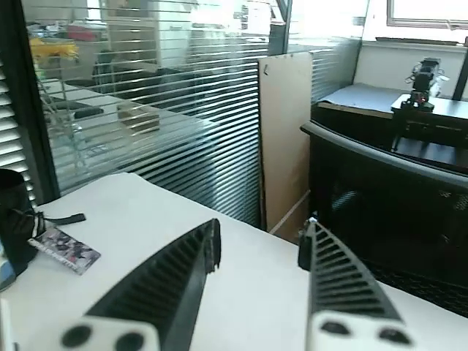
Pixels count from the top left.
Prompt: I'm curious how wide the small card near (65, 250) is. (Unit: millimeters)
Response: 47 mm

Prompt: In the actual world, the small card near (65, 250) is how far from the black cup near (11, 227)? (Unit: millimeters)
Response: 85 mm

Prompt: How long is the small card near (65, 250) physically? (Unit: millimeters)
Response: 93 mm

